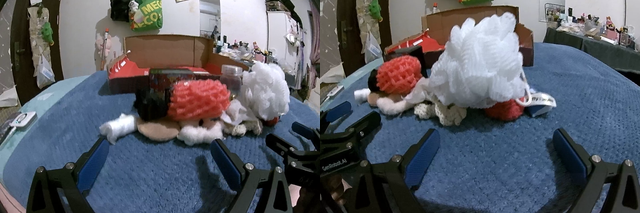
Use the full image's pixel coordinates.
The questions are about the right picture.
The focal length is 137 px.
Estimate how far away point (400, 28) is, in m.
1.228
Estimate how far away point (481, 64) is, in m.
0.094
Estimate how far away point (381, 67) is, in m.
0.139
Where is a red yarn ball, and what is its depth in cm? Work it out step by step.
Pixel: (506, 110)
Opposite edges: (487, 115), (523, 107)
Size in pixels = sqrt((523 - 487)^2 + (115 - 107)^2) = 37 px
Real size ≈ 3.7 cm
Depth = focal length * real size / size in pixels = 137 * 3.7 / 37 = 13.7 cm
